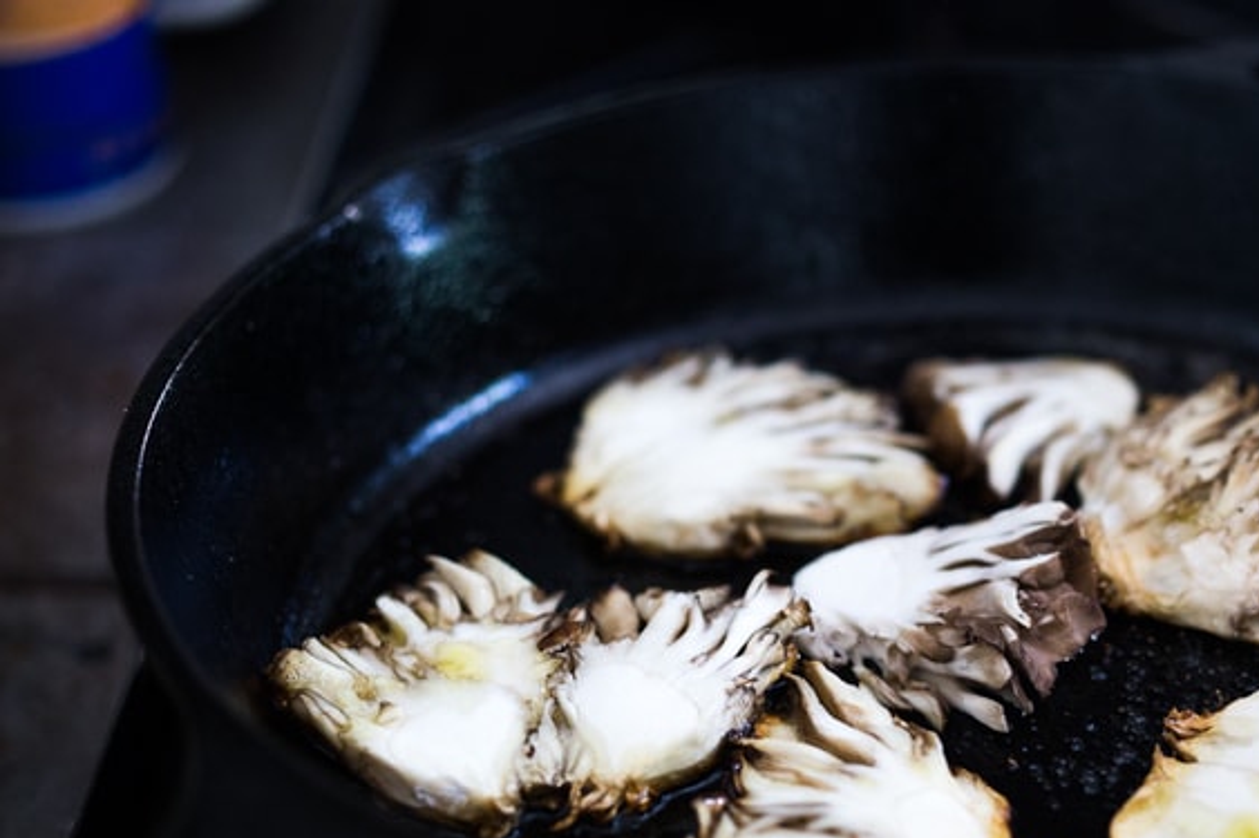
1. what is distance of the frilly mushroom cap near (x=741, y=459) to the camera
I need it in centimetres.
55.6cm.
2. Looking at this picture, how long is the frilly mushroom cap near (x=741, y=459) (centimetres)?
8.5cm.
